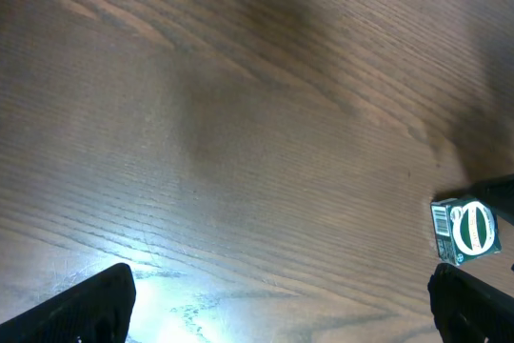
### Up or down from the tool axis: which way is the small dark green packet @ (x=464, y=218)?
down

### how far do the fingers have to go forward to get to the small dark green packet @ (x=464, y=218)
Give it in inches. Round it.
approximately 8 inches

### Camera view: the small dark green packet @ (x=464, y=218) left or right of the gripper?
right

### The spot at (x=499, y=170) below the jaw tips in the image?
no

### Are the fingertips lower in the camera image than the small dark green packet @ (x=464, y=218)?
yes

